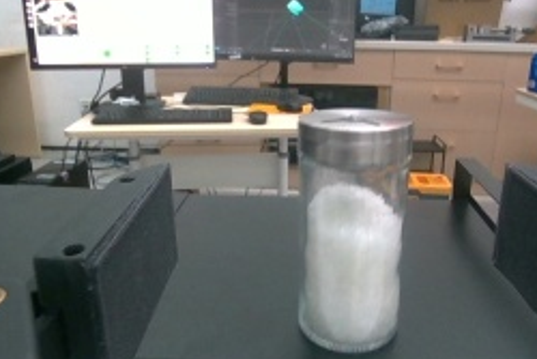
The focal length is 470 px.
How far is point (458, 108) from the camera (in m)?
2.50
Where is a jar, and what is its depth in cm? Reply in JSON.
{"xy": [353, 140], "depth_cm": 19.3}
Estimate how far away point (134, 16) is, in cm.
158.4
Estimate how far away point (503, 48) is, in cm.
237.3
